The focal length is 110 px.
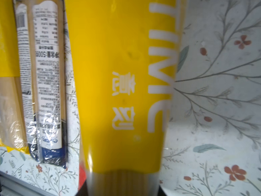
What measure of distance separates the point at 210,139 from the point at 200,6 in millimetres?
138

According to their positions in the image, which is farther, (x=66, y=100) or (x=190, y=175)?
(x=66, y=100)

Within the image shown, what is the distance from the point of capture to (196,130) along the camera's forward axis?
143 mm

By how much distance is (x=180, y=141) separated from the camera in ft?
0.492

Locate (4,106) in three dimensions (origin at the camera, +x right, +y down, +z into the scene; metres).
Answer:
(-0.242, 0.016, 0.199)

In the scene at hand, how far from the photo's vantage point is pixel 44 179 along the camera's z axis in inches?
9.49

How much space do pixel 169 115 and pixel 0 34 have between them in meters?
0.299

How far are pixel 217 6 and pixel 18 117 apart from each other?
1.120 ft

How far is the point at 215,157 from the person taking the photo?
0.143 metres

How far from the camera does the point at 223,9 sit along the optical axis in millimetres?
118

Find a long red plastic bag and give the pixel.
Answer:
(82, 174)

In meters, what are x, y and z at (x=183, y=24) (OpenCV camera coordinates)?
(0.057, -0.075, 0.126)

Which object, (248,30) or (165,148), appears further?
(165,148)

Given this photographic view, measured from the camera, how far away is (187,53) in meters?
0.133

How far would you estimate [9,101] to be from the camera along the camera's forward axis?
196mm

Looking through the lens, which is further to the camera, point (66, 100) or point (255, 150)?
point (66, 100)

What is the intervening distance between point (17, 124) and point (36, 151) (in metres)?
0.066

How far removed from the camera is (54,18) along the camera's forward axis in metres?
0.151
